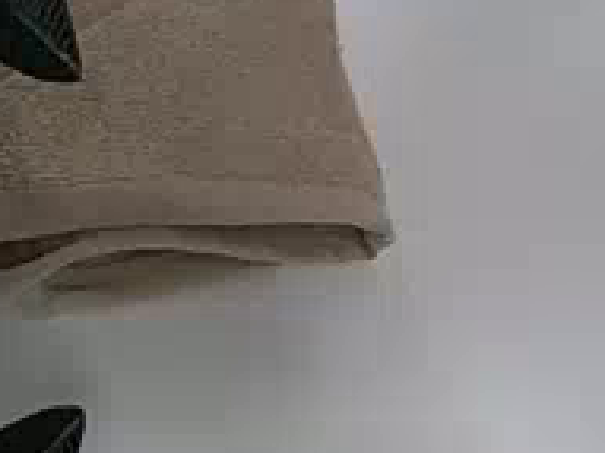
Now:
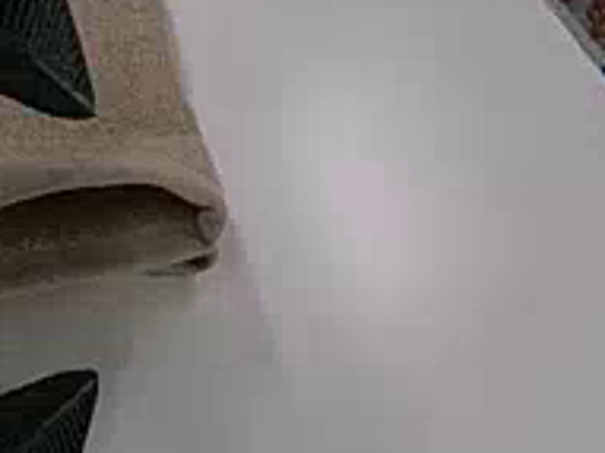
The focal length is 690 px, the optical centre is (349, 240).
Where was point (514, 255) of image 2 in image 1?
out of view
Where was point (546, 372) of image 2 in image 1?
[506, 16]
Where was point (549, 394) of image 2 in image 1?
[509, 29]
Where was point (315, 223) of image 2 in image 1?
out of view
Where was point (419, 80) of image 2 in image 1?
out of view
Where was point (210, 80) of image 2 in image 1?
out of view
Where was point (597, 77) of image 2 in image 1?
out of view
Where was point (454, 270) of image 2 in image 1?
out of view
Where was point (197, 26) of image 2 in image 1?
out of view
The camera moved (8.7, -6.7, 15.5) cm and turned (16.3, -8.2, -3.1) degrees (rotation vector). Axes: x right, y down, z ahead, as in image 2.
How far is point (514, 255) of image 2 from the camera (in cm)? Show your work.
Match in image 1: out of view, so can't triangulate
Estimated depth ≈ 34.0 cm
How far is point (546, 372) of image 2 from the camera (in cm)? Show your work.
Match in image 1: (506, 16)
Lens distortion: small
Corrected for the turn = (506, 16) rotated by (-16.3, 8.2, 3.1) degrees = (611, 226)
Parallax in y = 226 − 372 = -146 px
Pixels from centre = 226 − 240 = -14 px
Depth = (focal length × move down − pixels from centre × move ahead) / parallax = (690 × (-6.7) − (-14) × 15.5) / (-146) = (-4623 − (-217)) / (-146) = -4406 / (-146) = 30.2 cm
